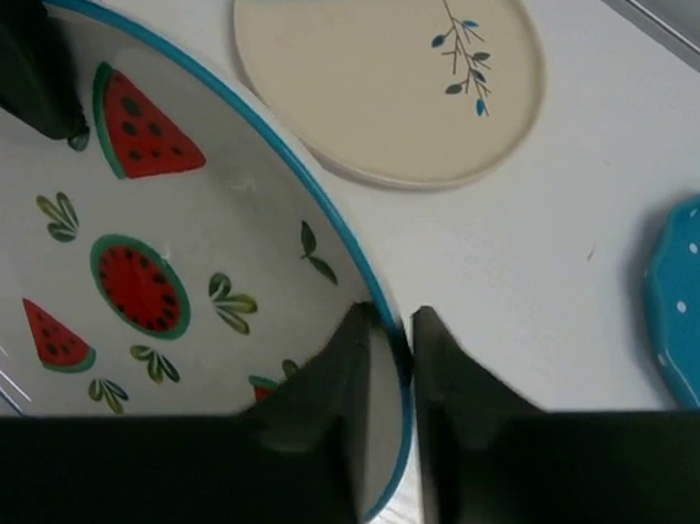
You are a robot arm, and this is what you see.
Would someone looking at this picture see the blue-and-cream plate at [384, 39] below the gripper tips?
No.
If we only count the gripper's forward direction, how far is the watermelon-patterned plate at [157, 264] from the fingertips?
0.035m ahead.
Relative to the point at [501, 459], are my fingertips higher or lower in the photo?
In the photo, the fingertips appear higher than the point at [501, 459].
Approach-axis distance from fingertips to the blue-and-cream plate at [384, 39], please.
Something like 0.257m.
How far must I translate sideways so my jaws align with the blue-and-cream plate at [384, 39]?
Probably 0.007m to the left.
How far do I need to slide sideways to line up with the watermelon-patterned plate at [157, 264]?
0.077m to the left, more or less.
